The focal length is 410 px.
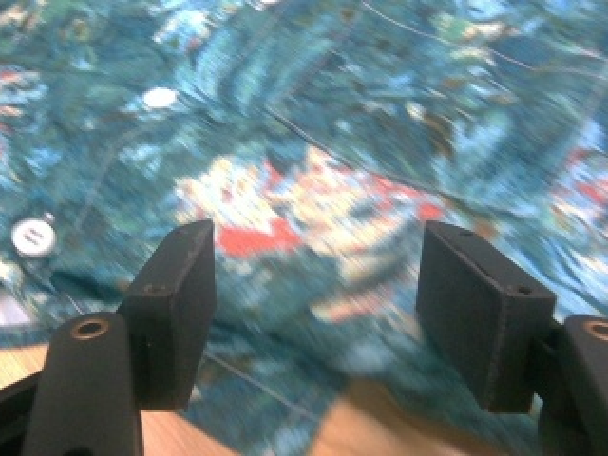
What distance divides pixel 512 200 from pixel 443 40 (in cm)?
8.0

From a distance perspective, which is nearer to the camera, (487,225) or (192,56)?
(487,225)

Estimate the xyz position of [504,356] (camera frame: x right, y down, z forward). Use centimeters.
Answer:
(3.5, 2.3, 7.4)

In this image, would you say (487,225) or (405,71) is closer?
(487,225)

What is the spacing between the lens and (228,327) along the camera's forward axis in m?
0.132

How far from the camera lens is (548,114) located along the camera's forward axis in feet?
0.513

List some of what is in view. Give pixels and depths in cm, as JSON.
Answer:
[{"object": "white button", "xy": [33, 236], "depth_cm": 15.1}, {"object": "shirt", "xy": [411, 114], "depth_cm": 16.2}]

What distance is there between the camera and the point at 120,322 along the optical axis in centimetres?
6.7

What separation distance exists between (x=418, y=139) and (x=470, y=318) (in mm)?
92

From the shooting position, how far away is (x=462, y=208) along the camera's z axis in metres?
0.143

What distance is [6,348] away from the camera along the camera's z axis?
0.441 ft

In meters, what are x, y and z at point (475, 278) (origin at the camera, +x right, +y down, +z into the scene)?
(0.032, 0.009, 0.080)

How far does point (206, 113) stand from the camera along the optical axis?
0.174 m

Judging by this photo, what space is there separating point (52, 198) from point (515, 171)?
0.577ft

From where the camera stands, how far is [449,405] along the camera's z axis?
0.115 meters

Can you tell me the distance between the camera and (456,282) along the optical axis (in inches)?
3.37

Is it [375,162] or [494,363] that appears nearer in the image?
[494,363]

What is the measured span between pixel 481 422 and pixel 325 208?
81mm
